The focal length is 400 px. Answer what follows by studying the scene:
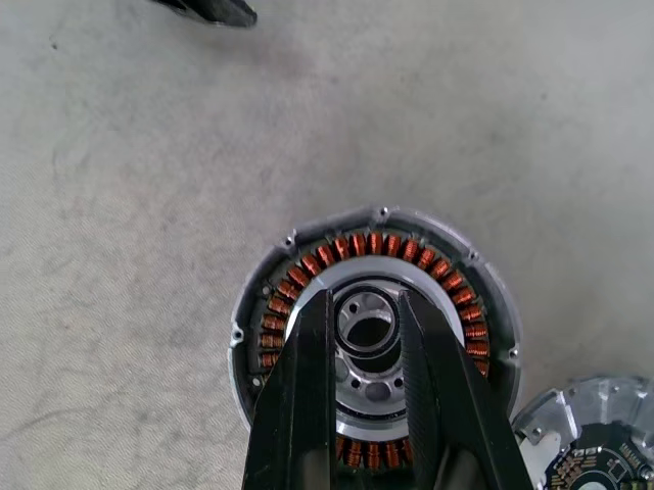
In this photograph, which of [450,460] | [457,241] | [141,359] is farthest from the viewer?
[141,359]

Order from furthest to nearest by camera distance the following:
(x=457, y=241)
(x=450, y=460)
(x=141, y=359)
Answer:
(x=141, y=359), (x=457, y=241), (x=450, y=460)

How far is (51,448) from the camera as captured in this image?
0.476ft

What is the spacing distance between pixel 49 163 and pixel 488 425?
0.186 metres

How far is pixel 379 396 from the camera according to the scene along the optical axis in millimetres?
112

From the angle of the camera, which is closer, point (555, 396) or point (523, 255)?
point (555, 396)

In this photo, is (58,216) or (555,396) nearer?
(555,396)

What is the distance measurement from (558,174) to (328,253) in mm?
119

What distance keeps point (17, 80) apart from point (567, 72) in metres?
0.247

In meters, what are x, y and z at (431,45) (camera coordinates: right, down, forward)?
(0.051, -0.091, 0.186)

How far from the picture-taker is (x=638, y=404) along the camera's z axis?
5.47 inches

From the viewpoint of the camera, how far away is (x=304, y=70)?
0.595 feet

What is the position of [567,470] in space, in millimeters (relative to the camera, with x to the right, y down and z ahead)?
(83, 77, 135)

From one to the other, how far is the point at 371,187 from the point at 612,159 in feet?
0.356

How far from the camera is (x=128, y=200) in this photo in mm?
166

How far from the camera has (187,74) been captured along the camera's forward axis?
179 mm

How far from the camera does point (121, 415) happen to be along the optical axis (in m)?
0.148

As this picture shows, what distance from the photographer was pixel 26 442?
145mm

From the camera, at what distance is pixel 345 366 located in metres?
0.114

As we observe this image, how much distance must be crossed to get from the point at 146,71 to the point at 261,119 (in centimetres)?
5.6

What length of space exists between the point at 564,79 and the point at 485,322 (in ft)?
0.425

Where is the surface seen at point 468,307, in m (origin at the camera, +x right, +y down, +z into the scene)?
(0.046, 0.020, 0.126)

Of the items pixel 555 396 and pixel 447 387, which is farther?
pixel 555 396
